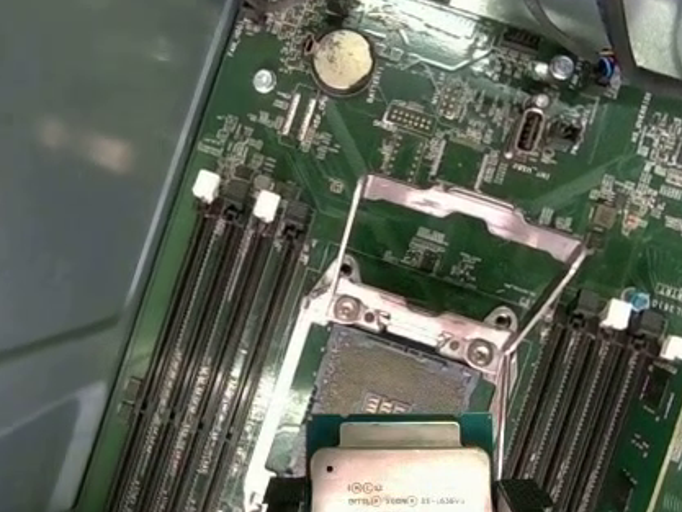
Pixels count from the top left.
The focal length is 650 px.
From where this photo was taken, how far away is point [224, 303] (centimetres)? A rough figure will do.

approximately 22 centimetres

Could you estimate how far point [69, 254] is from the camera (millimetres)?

approximately 165 millimetres

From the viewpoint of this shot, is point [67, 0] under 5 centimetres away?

no

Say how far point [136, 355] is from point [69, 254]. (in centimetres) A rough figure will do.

approximately 7 centimetres

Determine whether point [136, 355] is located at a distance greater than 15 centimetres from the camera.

yes

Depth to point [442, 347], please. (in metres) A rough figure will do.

approximately 0.21 metres

